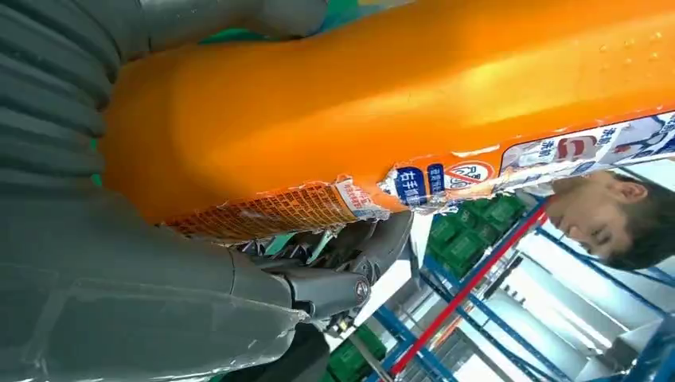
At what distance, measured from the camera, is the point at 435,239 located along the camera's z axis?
107.37 inches

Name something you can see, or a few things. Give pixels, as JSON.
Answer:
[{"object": "bottle", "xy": [383, 95]}]
